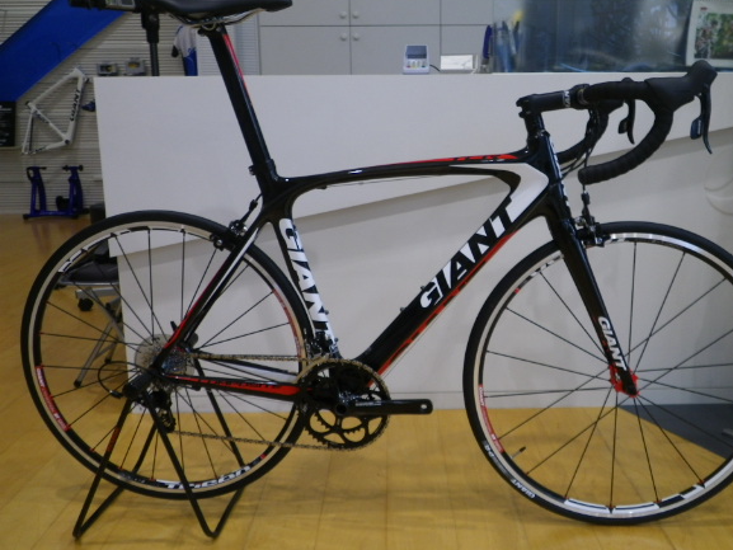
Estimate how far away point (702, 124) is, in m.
1.034
